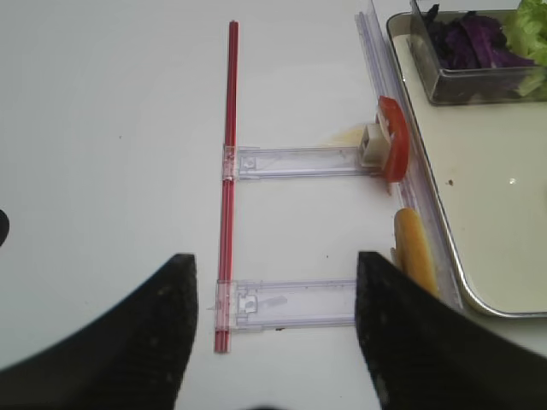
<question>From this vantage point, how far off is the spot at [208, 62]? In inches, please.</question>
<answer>19.6</answer>
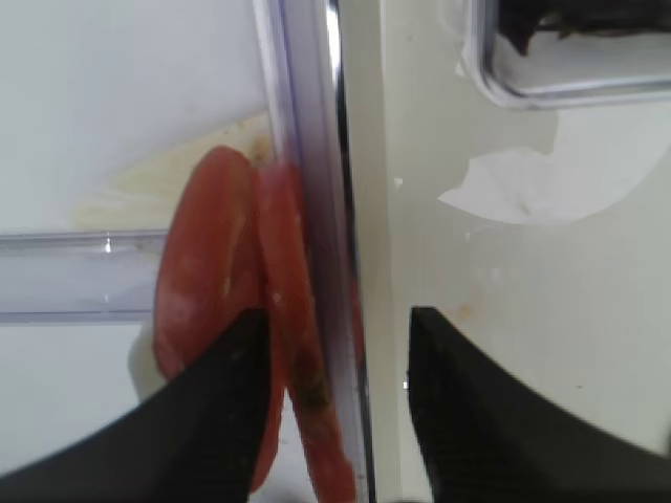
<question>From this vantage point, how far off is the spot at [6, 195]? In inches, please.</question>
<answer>6.6</answer>
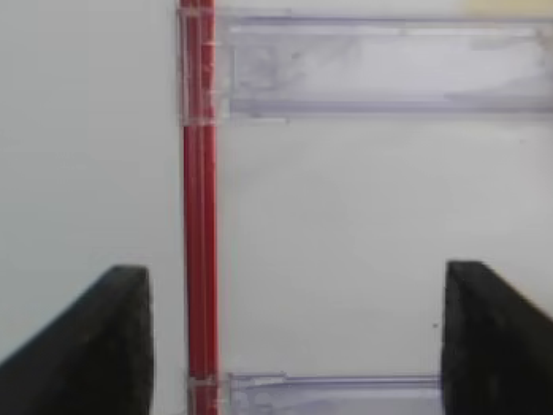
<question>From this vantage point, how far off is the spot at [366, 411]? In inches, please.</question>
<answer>12.1</answer>
